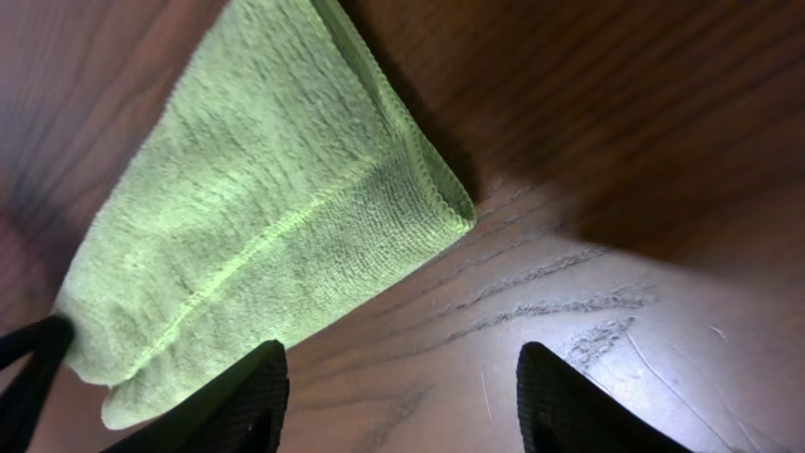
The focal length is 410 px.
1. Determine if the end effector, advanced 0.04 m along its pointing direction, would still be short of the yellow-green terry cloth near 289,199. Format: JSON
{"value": true}
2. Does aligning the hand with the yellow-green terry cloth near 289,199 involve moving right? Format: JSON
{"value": false}
